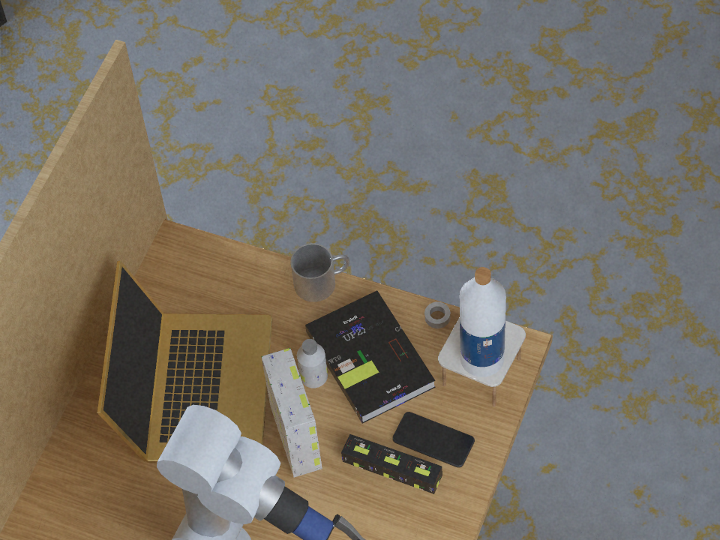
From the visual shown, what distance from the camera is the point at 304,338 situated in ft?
13.027

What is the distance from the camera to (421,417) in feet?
12.625

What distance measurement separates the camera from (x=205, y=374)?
3921mm

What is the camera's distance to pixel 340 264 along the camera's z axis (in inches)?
190.28

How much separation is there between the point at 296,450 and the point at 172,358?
0.394 m

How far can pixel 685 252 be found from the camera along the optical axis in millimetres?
4801

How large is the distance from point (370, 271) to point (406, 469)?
1140 mm

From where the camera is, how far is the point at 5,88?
5.193 m

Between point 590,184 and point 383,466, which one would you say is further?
point 590,184

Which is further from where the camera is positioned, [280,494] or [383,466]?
[383,466]

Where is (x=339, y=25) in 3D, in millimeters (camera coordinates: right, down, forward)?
(-57, -671, 5255)

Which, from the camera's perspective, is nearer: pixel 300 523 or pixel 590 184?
pixel 300 523

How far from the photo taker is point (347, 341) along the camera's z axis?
3928mm

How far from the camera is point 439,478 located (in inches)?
148.36

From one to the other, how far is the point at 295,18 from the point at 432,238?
826mm

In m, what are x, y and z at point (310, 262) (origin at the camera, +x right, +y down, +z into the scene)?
(-0.106, -0.017, 4.042)

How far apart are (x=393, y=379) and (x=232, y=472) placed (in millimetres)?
657
